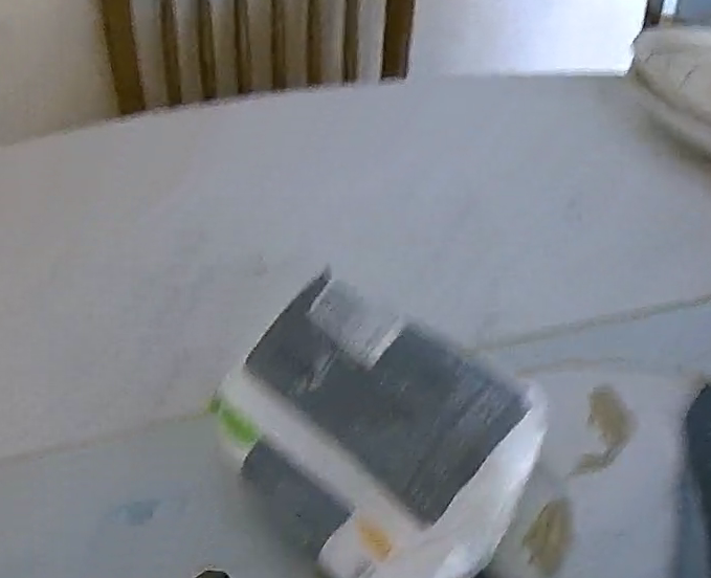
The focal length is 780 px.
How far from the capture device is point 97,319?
15.18 inches

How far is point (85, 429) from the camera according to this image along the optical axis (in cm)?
32.8

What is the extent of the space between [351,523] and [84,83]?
3.514ft

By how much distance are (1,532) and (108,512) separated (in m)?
0.048

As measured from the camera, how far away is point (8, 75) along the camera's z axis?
1105 mm

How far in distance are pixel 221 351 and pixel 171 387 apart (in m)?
0.031

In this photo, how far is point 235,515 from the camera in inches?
11.42

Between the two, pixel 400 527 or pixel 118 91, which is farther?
pixel 118 91

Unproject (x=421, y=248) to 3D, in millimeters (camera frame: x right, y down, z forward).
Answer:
(35, -22, 427)

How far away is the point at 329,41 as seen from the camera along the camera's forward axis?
116.1cm

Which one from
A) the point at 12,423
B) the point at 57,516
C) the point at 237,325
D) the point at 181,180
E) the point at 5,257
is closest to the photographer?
the point at 57,516

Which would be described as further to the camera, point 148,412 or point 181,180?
point 181,180

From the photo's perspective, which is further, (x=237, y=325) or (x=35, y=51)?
(x=35, y=51)

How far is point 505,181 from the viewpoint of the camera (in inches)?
19.06

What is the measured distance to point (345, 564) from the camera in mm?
251

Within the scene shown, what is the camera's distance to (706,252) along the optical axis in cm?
42.5

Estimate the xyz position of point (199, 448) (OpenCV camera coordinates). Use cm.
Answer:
(-6.6, 6.4, 31.7)

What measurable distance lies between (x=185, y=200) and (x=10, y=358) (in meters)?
0.152

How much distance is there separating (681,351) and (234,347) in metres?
0.216

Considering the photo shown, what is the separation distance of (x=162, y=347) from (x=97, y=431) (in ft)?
0.186

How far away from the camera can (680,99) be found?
48.4 cm

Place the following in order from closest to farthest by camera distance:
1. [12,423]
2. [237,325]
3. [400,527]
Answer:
[400,527], [12,423], [237,325]

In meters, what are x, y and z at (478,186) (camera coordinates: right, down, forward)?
(0.074, -0.063, 0.478)
